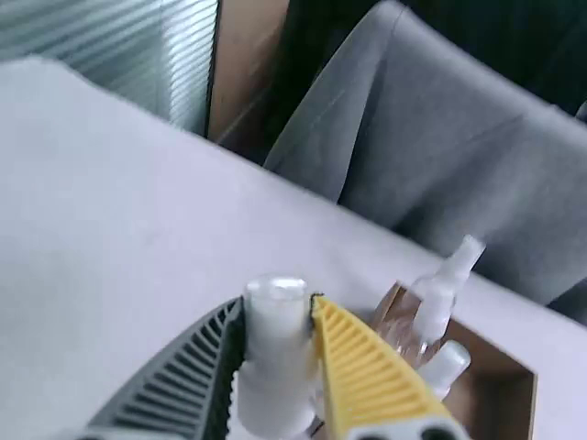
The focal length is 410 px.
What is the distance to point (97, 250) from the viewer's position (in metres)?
0.386

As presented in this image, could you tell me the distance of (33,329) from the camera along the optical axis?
33.0cm

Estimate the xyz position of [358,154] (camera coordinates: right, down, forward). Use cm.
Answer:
(8.3, -8.7, 54.1)

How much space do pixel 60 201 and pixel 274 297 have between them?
1.219ft

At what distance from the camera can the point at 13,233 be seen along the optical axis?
0.374 meters

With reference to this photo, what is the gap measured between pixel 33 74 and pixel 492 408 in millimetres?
620

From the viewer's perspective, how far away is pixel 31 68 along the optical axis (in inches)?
20.07

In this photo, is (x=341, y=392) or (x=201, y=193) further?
(x=201, y=193)

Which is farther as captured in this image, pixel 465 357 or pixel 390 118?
pixel 390 118

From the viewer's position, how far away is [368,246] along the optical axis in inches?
18.89

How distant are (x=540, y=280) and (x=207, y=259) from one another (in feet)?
1.334

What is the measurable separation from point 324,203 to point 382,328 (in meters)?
0.187

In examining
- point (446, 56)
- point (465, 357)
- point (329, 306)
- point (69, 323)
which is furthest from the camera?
point (446, 56)

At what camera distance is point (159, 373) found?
0.087m

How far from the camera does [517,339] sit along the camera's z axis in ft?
1.492

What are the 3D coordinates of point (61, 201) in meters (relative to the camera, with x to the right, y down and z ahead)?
(-0.228, -0.019, 0.408)

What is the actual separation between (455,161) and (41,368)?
44.7 centimetres

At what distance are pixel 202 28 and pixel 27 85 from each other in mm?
566

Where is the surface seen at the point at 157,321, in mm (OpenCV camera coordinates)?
(-120, 87, 361)

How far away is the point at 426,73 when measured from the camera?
0.439 m

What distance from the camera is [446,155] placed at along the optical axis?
47.7 centimetres

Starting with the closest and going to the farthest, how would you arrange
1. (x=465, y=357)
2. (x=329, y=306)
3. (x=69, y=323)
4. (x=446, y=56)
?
(x=329, y=306), (x=465, y=357), (x=69, y=323), (x=446, y=56)
